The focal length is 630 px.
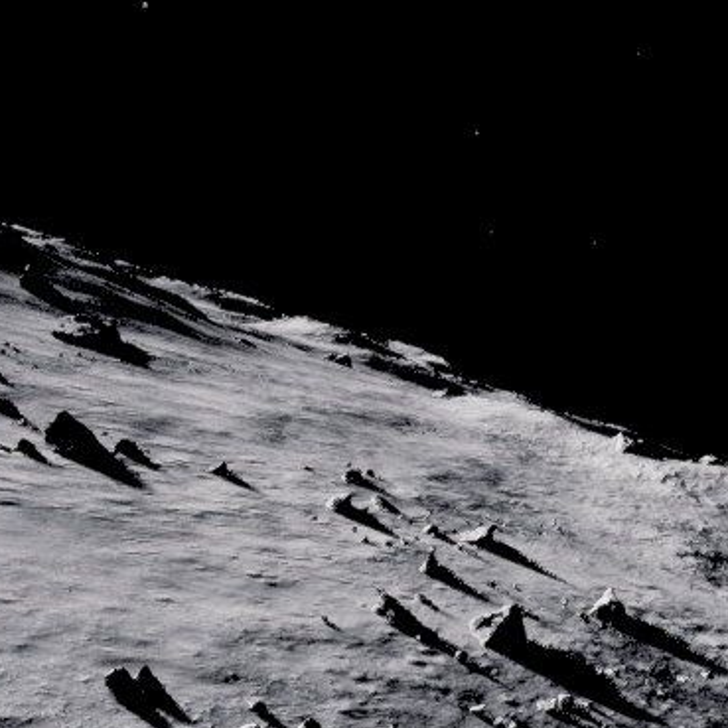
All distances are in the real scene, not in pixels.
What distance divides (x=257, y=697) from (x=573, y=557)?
82.6 ft

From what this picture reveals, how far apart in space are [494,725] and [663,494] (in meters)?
61.8

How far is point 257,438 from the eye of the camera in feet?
131

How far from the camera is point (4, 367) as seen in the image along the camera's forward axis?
39.1 meters

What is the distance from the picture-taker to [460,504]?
121 feet

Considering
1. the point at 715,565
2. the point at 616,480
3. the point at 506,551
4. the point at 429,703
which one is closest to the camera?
the point at 429,703

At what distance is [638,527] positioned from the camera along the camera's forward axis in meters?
46.2

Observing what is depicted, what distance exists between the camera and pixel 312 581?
1694cm

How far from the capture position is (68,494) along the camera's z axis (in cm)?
1848

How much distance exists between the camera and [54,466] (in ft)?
70.7

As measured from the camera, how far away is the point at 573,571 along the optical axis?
27.9m

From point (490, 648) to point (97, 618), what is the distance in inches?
390

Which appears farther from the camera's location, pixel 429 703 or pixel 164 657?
pixel 429 703

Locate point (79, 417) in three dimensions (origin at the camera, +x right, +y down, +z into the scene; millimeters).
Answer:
(-13125, 2890, 31836)

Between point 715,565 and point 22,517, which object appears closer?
point 22,517

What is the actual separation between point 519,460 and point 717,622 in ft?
138

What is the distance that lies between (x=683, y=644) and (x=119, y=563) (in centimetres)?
1987

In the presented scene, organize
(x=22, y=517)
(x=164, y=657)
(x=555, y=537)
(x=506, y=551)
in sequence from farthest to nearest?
1. (x=555, y=537)
2. (x=506, y=551)
3. (x=22, y=517)
4. (x=164, y=657)

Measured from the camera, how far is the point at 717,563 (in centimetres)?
4115

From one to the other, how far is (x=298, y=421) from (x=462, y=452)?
18847 millimetres

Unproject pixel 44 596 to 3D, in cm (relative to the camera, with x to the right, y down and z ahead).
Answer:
(-535, 408, 1117)

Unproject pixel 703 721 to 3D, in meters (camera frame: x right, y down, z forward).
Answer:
(9.25, 9.80, 15.09)

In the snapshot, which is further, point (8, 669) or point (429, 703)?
point (429, 703)
